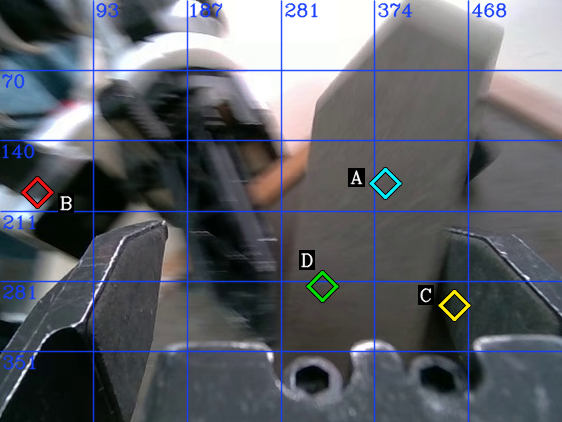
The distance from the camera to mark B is 15.2 cm.
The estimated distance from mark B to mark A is 13.0 cm.
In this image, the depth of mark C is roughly 9.1 cm.
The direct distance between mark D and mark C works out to 3.0 cm.
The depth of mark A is 9.2 cm.
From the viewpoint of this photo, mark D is 10.2 cm away.
